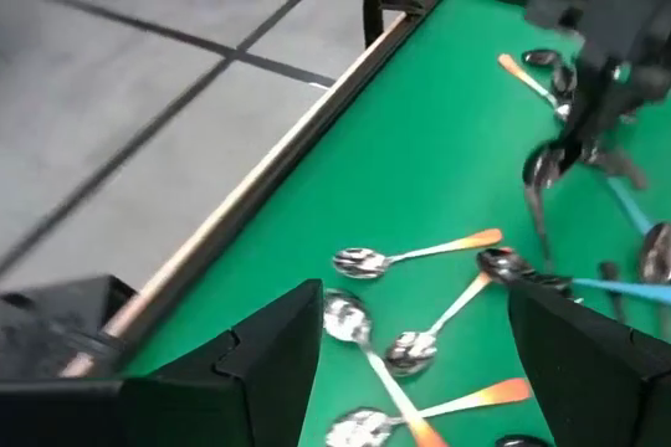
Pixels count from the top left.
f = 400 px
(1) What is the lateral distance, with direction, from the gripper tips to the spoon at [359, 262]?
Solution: Left: 3.0 cm
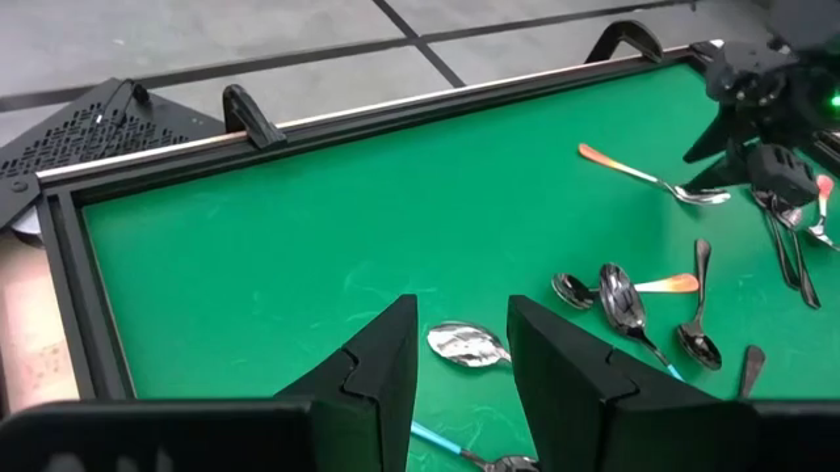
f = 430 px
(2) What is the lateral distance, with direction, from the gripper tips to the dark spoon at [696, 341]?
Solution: Right: 21.3 cm
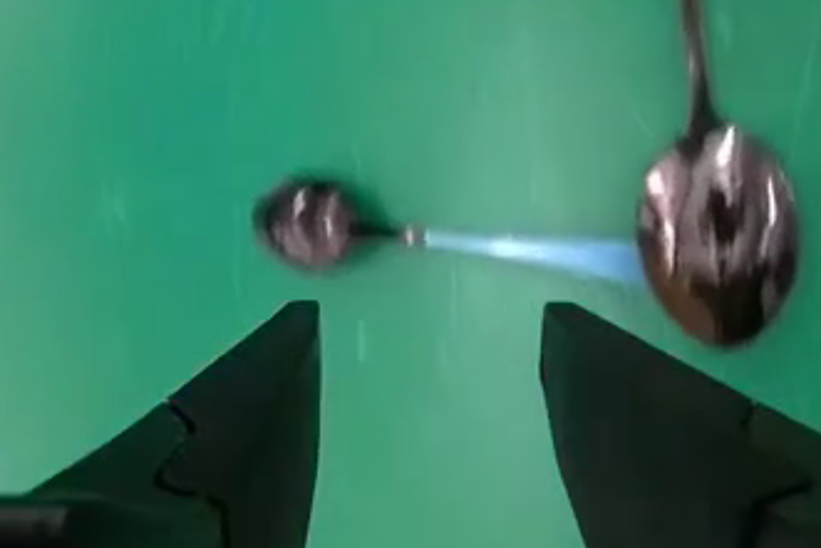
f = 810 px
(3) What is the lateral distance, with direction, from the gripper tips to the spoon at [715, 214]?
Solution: Right: 8.6 cm
